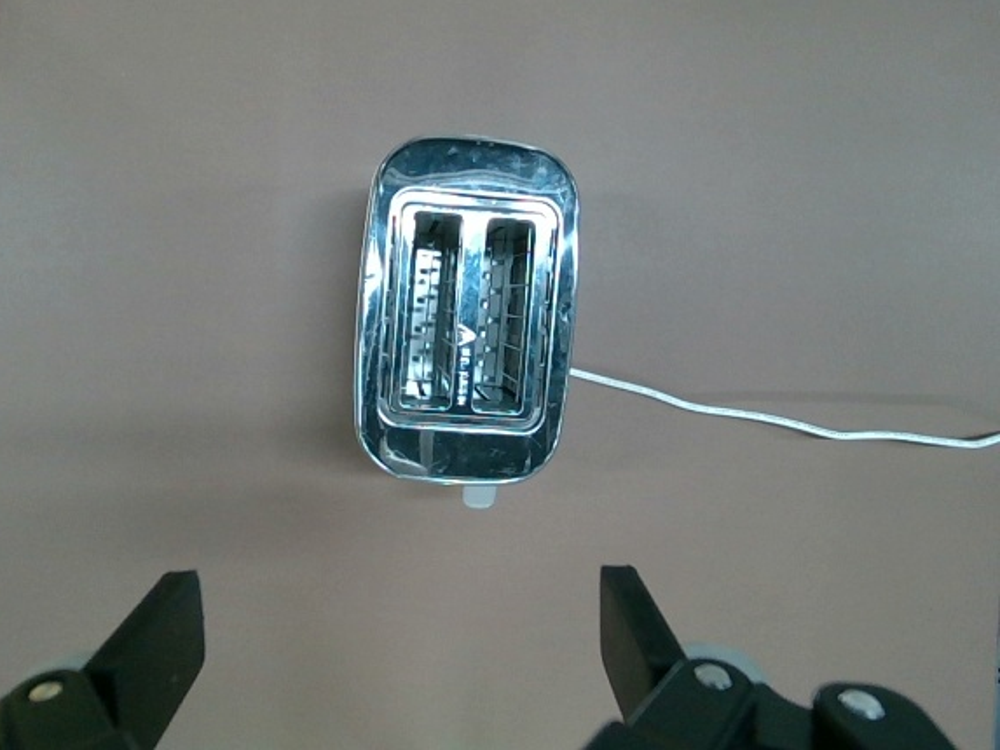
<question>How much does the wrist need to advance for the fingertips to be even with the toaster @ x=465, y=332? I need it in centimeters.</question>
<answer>approx. 32.1 cm</answer>
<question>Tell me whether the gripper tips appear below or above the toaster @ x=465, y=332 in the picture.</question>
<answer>below</answer>
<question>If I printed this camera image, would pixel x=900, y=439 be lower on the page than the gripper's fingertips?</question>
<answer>no</answer>
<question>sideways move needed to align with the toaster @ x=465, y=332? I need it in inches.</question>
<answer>1.1 in to the right</answer>
